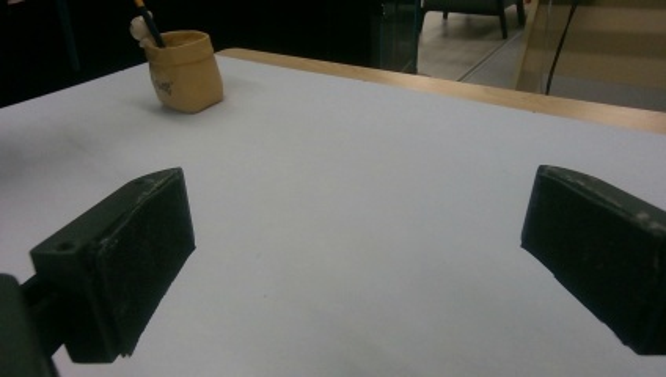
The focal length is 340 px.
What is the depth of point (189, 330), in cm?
18.0
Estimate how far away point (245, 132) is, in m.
0.358
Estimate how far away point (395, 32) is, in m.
1.826
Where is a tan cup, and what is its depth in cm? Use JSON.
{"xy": [186, 77], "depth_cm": 38.2}
